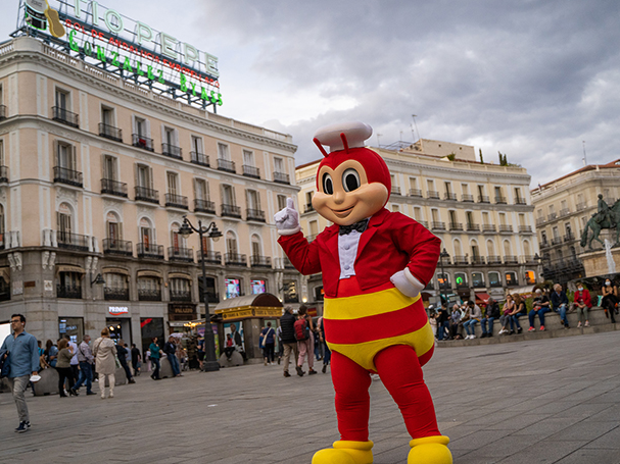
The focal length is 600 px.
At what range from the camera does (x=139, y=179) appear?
1380 inches

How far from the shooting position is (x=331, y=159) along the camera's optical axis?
4.13 meters

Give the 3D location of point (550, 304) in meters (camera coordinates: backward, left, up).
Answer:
(-18.32, -7.24, -2.19)

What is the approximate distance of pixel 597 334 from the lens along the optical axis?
15.1 metres

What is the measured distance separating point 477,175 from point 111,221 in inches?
1450

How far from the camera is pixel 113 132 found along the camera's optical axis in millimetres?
33776

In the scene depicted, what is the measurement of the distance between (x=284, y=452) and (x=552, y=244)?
66.5 metres

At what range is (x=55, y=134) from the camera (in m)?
30.4

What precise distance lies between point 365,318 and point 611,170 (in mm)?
65531

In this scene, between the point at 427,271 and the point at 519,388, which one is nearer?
the point at 427,271

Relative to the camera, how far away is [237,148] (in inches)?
1628

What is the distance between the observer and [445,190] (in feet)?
184

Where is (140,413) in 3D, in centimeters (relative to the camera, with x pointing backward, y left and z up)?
(-915, 262, -281)

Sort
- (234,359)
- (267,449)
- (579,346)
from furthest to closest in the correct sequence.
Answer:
(234,359)
(579,346)
(267,449)

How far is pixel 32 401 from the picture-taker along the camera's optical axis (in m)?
14.6

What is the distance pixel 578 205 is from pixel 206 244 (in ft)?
137

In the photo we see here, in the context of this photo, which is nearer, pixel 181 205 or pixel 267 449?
pixel 267 449

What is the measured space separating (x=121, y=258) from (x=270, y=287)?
1159 cm

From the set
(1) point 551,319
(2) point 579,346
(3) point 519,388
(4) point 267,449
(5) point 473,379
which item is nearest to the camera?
(4) point 267,449

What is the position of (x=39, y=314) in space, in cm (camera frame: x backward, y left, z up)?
(-2750, 1260, -385)

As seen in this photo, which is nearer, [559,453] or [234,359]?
[559,453]

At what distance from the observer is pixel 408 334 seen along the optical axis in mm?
3637

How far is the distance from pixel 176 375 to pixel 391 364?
18.8m
